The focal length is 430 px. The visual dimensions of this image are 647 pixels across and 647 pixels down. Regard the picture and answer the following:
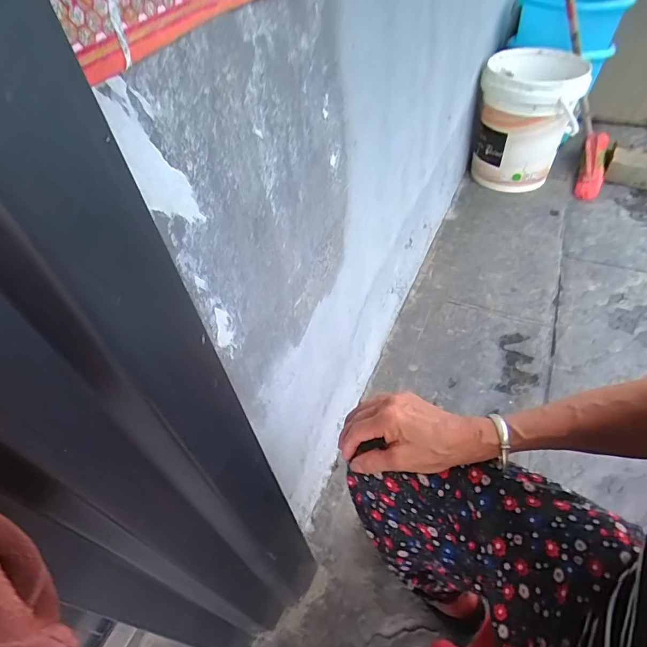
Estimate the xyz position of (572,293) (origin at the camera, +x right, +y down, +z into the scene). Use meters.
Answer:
(0.666, -0.079, 1.145)

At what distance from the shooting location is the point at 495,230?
1324 millimetres

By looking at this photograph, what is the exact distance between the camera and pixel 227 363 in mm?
422

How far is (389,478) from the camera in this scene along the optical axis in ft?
1.417

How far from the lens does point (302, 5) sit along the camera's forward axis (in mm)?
392

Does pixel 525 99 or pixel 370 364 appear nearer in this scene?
pixel 370 364

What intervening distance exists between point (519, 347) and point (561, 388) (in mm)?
128

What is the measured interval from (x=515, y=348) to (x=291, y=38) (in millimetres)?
878

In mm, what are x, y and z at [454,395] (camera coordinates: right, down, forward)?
(296, 162, 967)

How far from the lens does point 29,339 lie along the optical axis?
20.6 centimetres

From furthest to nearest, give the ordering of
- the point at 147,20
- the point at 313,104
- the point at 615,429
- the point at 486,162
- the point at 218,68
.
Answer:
the point at 486,162
the point at 313,104
the point at 615,429
the point at 218,68
the point at 147,20

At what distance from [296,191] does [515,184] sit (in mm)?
1249

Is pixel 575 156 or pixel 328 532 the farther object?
pixel 575 156

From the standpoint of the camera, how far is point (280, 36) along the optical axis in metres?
0.369

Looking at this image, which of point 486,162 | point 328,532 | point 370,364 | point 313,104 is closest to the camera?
point 313,104

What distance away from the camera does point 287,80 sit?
395 millimetres

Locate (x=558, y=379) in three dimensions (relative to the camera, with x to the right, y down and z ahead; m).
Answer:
(0.540, 0.130, 0.985)

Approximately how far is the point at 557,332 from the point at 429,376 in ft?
1.161

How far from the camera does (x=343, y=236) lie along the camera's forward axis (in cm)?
62.1

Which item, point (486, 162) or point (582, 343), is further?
point (486, 162)

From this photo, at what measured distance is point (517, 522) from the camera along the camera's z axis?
40.5 centimetres

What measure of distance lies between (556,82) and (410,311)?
75.8cm

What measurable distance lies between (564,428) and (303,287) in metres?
0.321
